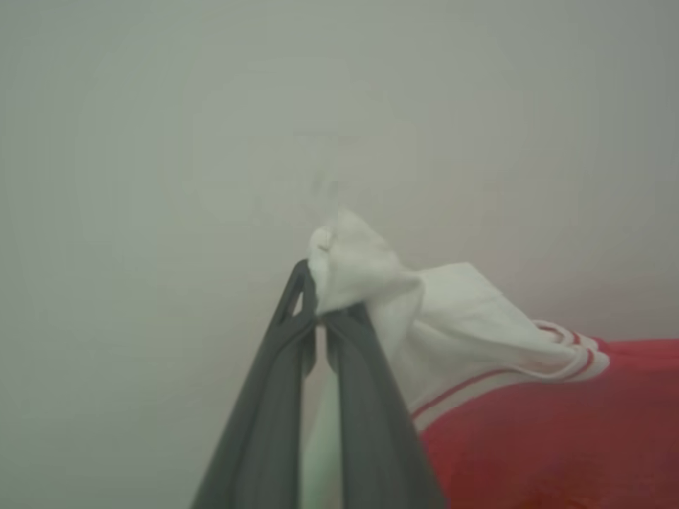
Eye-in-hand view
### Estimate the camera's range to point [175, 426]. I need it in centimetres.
~33 cm

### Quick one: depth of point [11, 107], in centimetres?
~22 cm

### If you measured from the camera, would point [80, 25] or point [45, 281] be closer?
point [80, 25]

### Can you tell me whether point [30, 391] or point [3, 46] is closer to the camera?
point [3, 46]

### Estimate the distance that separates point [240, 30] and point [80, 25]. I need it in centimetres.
~10 cm

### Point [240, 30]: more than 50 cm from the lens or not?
no

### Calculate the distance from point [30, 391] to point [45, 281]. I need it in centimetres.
~12 cm

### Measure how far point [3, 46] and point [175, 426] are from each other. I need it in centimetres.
~33 cm

